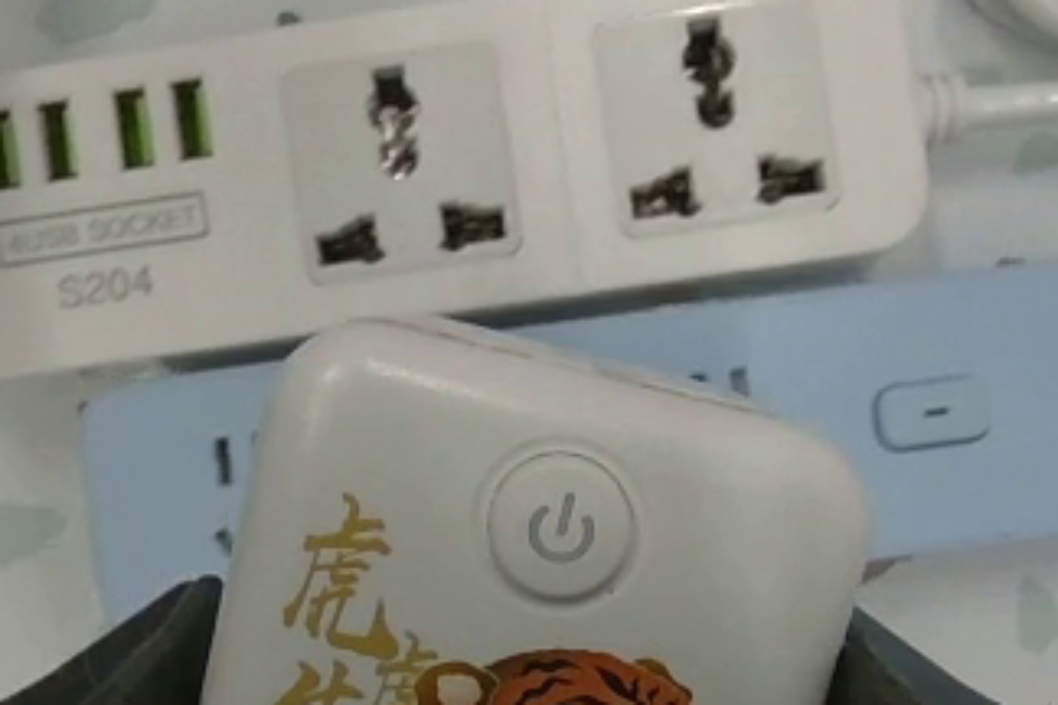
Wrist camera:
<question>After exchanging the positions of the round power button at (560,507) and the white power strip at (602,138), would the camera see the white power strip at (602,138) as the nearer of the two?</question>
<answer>yes</answer>
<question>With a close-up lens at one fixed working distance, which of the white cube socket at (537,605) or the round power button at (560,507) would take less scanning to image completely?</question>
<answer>the round power button</answer>
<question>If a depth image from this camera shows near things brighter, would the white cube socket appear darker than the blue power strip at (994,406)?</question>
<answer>no</answer>
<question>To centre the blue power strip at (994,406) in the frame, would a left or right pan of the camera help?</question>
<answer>right</answer>
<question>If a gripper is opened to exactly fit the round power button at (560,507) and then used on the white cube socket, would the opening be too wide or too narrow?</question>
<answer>too narrow</answer>
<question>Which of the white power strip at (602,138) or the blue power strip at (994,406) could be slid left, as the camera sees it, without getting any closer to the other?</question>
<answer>the white power strip</answer>
